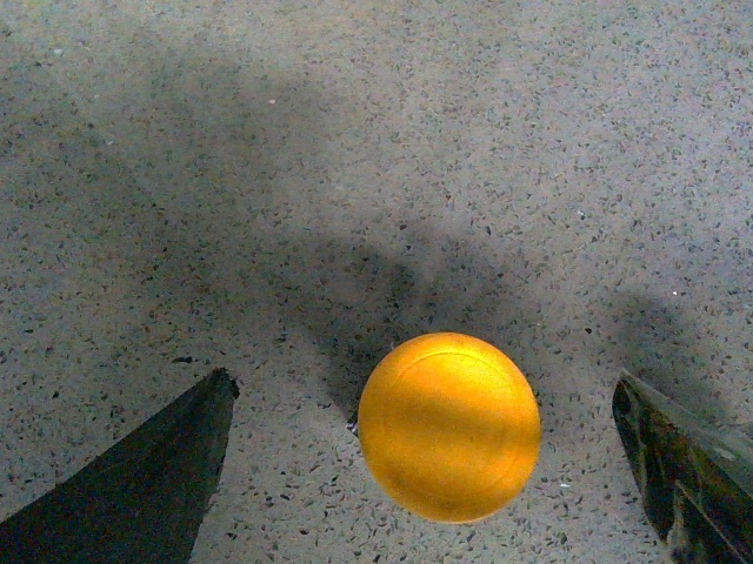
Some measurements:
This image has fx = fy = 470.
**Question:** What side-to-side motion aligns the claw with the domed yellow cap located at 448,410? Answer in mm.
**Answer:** Right by 5 millimeters.

